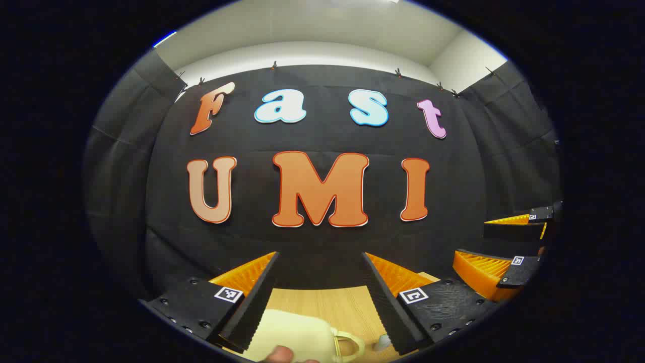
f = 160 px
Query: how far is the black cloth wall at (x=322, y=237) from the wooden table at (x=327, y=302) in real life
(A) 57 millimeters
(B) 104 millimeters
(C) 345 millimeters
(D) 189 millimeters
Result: C
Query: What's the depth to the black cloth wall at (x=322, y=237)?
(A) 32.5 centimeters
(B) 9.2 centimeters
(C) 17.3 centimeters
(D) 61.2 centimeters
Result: D
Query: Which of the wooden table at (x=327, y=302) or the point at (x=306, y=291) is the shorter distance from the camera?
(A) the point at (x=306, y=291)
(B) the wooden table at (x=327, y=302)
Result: B
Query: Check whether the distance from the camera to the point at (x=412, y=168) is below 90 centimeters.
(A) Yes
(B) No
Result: A
